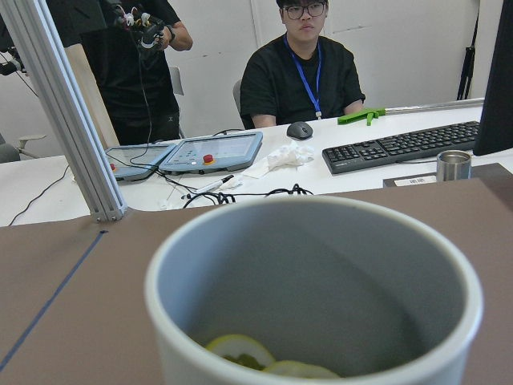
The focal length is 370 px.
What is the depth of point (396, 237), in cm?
13.0
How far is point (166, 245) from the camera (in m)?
0.12
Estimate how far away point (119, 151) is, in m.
1.32
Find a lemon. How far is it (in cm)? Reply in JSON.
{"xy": [289, 368], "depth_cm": 14.1}
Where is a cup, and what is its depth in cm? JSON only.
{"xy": [346, 286], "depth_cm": 14.6}
